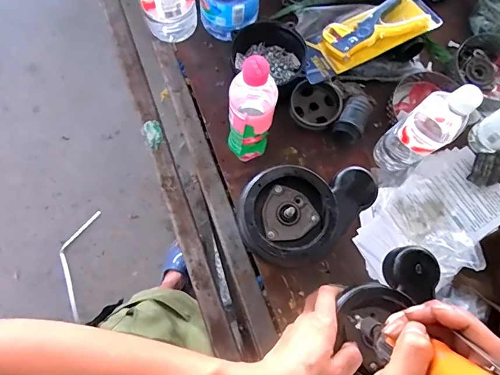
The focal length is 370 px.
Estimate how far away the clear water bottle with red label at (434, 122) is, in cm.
54.3
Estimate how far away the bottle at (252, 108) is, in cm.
52.5
